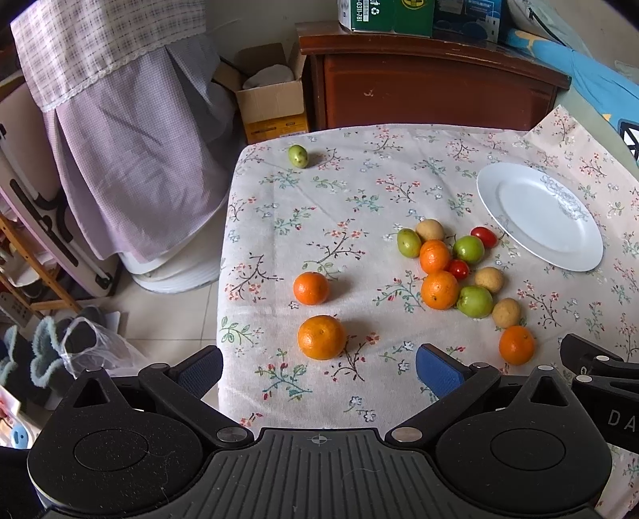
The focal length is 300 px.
How far is the point at column 507, row 61 from where the picture was taken? Reply in plain English.
Estimated at 305 mm.
Please identify which of the point at column 405, row 293 and the point at column 177, row 280 is nearest the camera. Reply in plain English.
The point at column 405, row 293 is nearer.
Need depth of the point at column 419, row 338 from the camera. Reply in plain English.
That's 228 mm.
I want to know how far the point at column 512, row 238 is from the camera. Reply in plain English.
Close to 288 mm.
